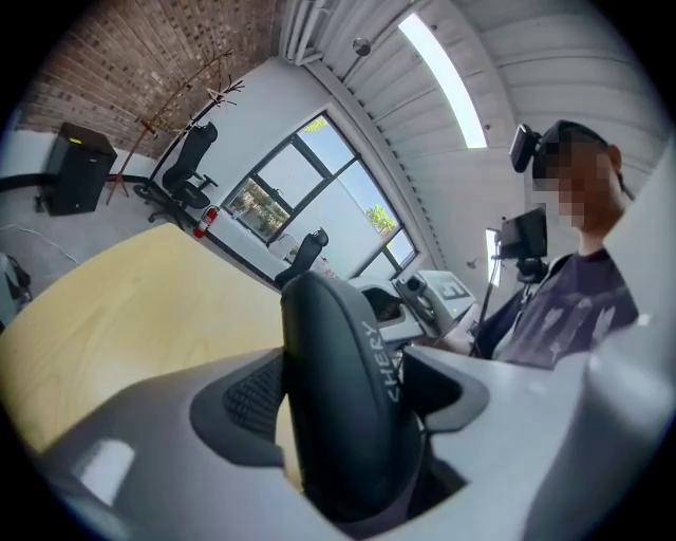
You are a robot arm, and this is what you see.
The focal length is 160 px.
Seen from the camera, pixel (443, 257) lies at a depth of 353.1 centimeters.
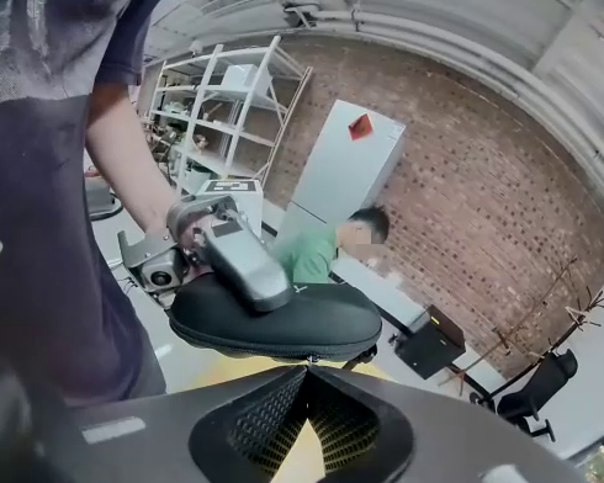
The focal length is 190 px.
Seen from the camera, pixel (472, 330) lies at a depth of 135.7 centimeters.
